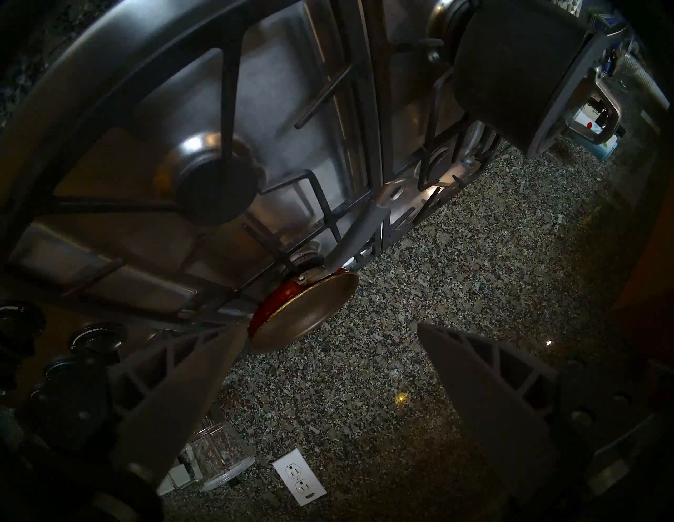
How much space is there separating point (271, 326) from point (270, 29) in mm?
370

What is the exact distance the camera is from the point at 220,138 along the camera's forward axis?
0.167 metres

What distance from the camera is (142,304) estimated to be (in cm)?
24.3

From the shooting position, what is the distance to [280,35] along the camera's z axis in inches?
5.93

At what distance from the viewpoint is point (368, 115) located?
21.0 cm

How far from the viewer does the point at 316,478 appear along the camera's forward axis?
468 millimetres

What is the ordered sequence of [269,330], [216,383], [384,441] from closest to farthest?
[216,383]
[269,330]
[384,441]

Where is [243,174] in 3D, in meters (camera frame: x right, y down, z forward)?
(-0.073, -0.069, 0.206)

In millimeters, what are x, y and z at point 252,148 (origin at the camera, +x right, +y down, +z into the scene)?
(-64, -88, 198)

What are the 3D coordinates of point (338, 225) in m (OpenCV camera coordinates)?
(0.008, -0.045, 0.343)

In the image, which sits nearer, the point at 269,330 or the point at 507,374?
the point at 507,374

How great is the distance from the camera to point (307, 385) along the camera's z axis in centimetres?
53.8

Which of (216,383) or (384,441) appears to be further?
(384,441)

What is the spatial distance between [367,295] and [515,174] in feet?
1.612

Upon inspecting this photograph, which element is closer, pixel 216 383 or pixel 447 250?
pixel 216 383

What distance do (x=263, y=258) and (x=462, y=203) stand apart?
515mm

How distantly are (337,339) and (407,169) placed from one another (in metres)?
0.385

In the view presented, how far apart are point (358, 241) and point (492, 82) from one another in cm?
18.4

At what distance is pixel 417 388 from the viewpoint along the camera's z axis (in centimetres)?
49.5

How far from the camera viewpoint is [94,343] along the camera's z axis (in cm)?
21.8

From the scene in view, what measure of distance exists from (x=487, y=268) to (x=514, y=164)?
0.306 m

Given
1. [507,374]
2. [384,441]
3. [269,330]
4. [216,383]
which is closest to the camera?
[507,374]

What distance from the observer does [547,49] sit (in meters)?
0.135
